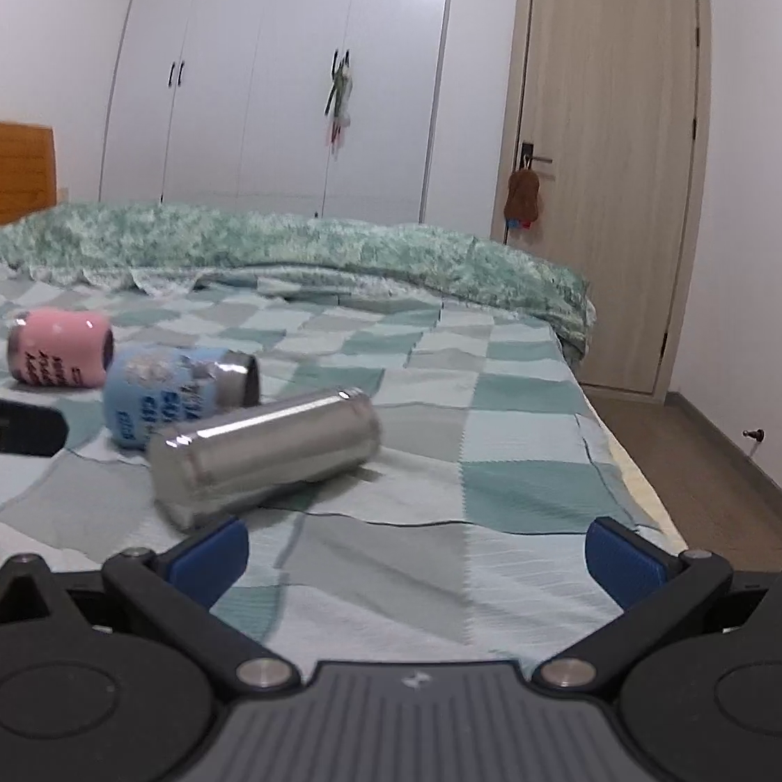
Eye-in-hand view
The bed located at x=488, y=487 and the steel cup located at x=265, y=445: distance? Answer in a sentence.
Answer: The segment joining the bed located at x=488, y=487 and the steel cup located at x=265, y=445 has a length of 144 millimeters.
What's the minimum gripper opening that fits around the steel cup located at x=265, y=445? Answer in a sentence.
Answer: Edge to edge, the steel cup located at x=265, y=445 spans 53 millimeters.
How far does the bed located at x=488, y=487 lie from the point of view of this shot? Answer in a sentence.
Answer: Seen from the camera, the bed located at x=488, y=487 lies at a depth of 334 millimeters.
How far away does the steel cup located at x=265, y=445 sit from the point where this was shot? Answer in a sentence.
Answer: The z-distance from the camera to the steel cup located at x=265, y=445 is 291 millimeters.
